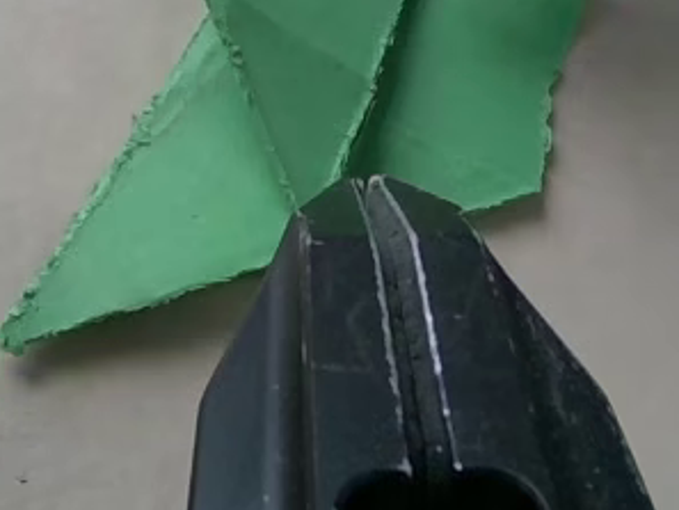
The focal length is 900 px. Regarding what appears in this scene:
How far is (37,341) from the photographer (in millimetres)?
133

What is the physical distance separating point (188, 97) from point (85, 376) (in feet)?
0.18

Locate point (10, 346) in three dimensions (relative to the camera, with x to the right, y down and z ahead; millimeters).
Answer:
(-48, 13, 130)

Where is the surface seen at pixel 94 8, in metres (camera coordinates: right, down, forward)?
(-0.045, -0.045, 0.160)

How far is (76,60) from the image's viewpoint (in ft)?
0.51

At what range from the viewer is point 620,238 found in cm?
17.7

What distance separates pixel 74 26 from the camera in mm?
158

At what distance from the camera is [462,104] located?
0.584 ft

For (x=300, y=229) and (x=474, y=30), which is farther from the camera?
(x=474, y=30)

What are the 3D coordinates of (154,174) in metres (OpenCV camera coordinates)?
(-0.031, -0.014, 0.151)

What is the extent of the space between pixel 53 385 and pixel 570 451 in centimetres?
8.8

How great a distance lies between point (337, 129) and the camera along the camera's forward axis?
16.3cm

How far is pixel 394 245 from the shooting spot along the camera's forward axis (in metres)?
0.07

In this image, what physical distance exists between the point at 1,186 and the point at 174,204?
28 mm

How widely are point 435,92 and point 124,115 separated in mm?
62

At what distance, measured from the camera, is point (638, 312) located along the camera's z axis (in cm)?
17.1

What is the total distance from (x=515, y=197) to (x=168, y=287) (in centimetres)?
6.9

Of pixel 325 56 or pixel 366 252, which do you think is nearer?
pixel 366 252

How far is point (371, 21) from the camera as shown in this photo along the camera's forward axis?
0.18m

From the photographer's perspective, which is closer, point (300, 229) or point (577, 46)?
point (300, 229)

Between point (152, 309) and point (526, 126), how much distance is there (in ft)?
0.28
